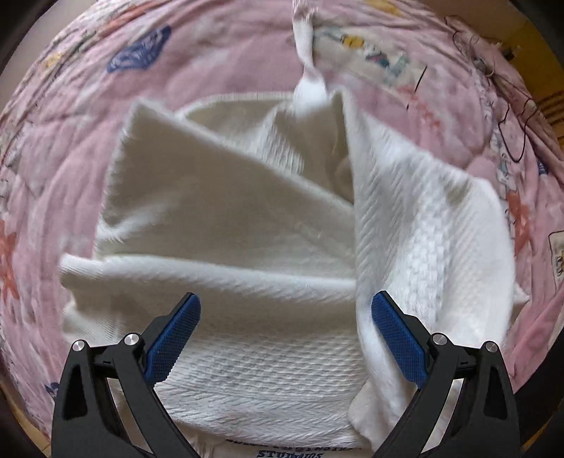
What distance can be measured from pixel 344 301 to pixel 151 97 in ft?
0.873

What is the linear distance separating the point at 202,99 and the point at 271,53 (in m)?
0.106

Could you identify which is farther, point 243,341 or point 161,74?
point 161,74

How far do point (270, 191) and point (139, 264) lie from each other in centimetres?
10.2

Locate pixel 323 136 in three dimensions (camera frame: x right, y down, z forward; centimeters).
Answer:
(3.2, -7.9, 16.1)

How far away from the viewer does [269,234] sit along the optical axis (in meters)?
0.145

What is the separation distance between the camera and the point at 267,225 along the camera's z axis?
0.145 metres

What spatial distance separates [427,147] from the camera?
19.5cm

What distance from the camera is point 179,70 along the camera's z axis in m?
0.175

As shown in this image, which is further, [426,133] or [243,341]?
[426,133]

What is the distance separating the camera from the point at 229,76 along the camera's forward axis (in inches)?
7.07

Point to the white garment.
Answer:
(247, 218)

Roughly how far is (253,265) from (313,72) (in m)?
0.212

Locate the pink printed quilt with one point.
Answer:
(71, 148)

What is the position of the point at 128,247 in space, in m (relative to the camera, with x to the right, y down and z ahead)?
(-0.110, 0.009, 0.125)

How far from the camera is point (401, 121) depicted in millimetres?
195

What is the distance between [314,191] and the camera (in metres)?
0.145

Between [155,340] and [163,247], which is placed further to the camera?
[163,247]

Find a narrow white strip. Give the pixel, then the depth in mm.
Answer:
[308,56], 194 mm

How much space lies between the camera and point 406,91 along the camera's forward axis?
0.210 m
